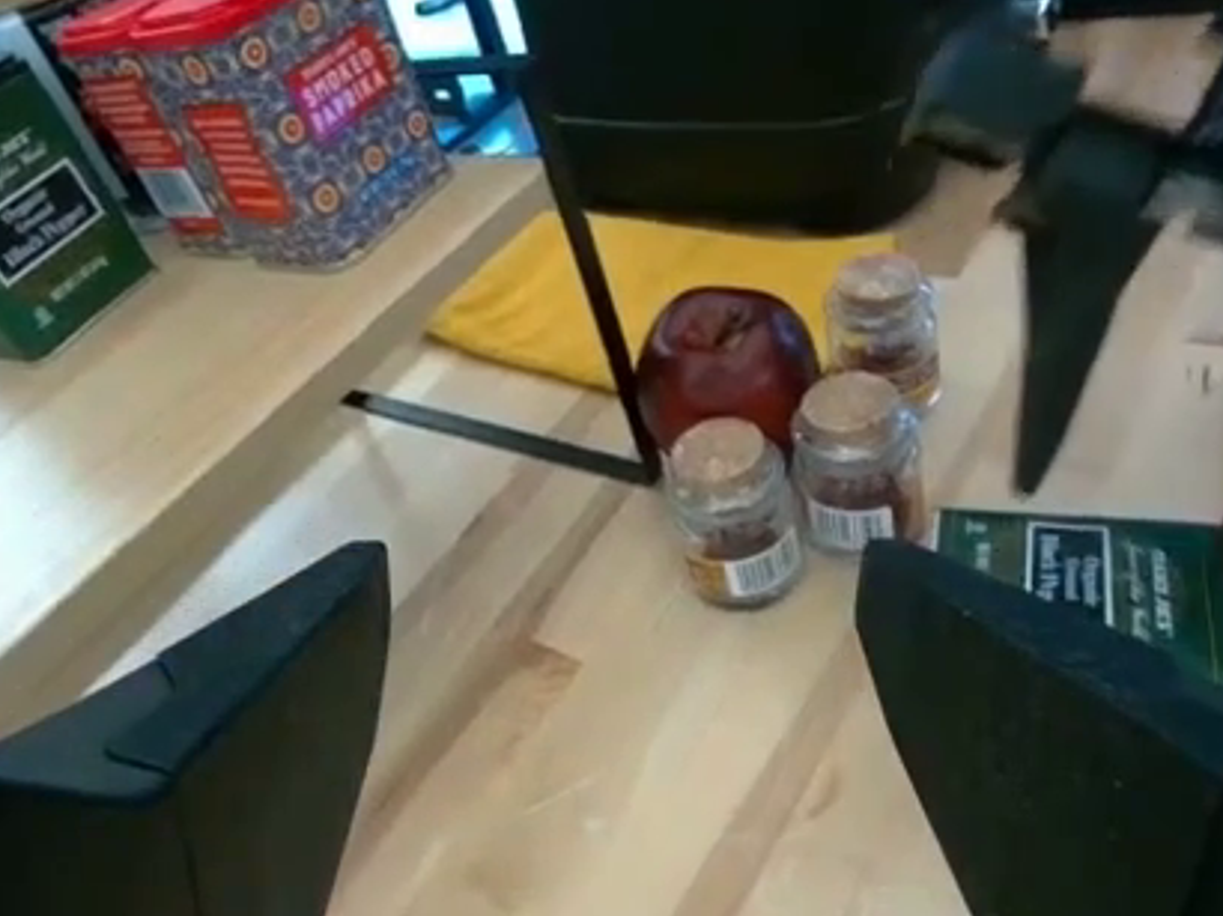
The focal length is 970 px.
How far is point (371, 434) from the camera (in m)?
0.484
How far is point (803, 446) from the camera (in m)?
0.319
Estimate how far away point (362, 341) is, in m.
0.270
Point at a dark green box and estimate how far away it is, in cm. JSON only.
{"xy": [1129, 571], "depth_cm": 26.6}
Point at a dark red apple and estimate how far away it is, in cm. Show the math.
Location: (732, 365)
Opposite edges: (639, 368), (818, 368)
Apparent size = 818 - 639 = 179 px
True size: about 6.3 cm
Distance from the camera = focal length * true size / apparent size = 970 * 6.3 / 179 = 34.1 cm
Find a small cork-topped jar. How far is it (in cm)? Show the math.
Location: (884, 341)
Opposite edges: (830, 332), (935, 332)
Apparent size = 935 - 830 = 105 px
True size: about 3.8 cm
Distance from the camera = focal length * true size / apparent size = 970 * 3.8 / 105 = 35.1 cm
